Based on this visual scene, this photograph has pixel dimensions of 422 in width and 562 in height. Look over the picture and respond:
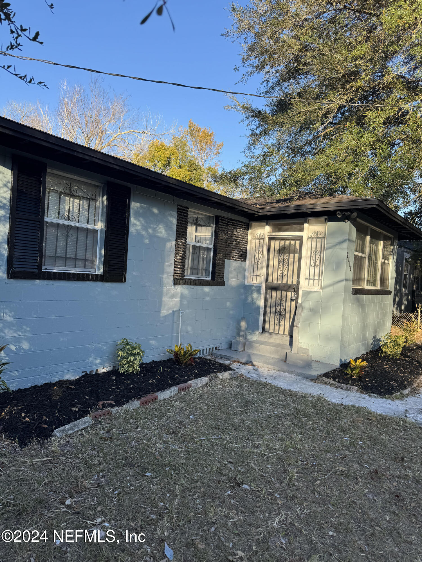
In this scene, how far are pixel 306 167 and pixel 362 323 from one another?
4.31 metres

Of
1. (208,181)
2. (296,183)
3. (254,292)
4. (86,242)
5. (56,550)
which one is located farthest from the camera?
(208,181)

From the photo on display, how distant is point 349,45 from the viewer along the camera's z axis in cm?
984

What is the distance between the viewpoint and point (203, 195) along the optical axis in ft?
21.2

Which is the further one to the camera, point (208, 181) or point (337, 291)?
point (208, 181)

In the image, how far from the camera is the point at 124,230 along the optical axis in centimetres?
563

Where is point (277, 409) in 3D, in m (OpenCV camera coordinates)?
(0.85, 1.64, 4.67)

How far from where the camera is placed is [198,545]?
2.26m

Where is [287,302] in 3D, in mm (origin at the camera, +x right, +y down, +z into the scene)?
(1618, 464, 7793)

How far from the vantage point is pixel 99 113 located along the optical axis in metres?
18.4

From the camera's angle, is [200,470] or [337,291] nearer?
[200,470]

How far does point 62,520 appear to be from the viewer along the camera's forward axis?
238 cm

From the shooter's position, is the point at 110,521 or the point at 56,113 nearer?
the point at 110,521

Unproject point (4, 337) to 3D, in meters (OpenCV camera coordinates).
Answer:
(-2.44, 0.66, 4.34)

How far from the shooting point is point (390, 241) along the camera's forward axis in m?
9.64

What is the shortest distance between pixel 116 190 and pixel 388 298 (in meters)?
7.96

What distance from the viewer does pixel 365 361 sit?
7641 millimetres

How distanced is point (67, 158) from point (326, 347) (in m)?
5.50

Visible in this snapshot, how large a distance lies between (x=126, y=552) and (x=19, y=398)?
266cm

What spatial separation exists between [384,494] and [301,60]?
1182cm

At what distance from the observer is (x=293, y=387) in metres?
5.66

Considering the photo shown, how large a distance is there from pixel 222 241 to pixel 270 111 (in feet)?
26.9

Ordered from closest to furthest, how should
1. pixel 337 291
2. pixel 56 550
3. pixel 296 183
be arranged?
pixel 56 550 → pixel 337 291 → pixel 296 183
